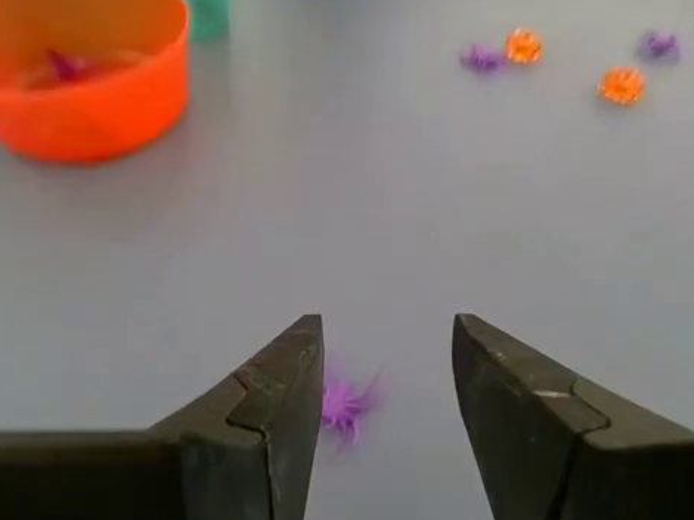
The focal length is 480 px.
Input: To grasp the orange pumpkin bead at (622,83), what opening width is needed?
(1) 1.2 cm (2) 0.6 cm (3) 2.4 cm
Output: (3)
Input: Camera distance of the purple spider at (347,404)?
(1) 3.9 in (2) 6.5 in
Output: (2)
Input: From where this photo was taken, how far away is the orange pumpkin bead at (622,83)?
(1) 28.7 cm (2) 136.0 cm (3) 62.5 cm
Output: (1)
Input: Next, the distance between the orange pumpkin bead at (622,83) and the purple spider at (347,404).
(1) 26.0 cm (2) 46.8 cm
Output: (1)
